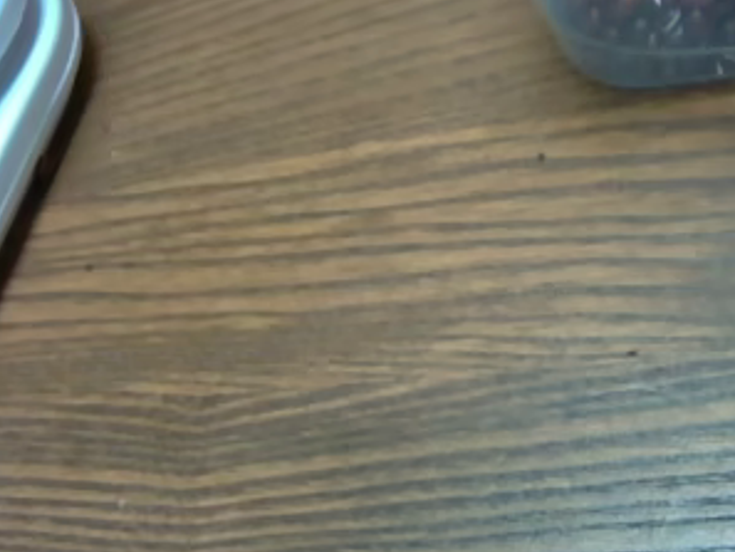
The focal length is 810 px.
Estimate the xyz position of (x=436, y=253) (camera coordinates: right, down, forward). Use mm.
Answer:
(17, -5, 188)

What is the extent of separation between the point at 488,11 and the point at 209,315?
0.383 ft

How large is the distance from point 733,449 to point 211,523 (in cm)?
10.5

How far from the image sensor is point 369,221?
20.2cm

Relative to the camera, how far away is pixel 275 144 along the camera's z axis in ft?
0.764

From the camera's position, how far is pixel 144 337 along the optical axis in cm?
20.9

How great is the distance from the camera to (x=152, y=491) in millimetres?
180

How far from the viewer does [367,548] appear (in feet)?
0.501

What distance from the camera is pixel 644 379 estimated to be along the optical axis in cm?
15.1

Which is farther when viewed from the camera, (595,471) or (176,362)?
(176,362)

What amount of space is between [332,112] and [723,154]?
10.7 cm

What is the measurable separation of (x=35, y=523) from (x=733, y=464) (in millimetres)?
153

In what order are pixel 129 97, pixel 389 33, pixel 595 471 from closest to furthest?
pixel 595 471 → pixel 389 33 → pixel 129 97

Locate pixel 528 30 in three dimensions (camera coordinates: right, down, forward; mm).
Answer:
(44, -67, 221)

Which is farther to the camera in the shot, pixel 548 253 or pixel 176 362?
pixel 176 362

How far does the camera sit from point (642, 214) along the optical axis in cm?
17.3

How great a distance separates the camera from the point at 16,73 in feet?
0.860

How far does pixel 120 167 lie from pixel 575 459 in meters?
0.172

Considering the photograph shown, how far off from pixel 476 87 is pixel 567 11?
0.047 m

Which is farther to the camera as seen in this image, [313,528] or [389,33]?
[389,33]

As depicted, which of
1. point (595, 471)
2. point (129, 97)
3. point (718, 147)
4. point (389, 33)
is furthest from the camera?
point (129, 97)

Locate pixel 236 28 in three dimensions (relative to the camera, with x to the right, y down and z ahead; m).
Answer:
(-0.043, -0.082, 0.276)

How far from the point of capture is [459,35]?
23.0 cm
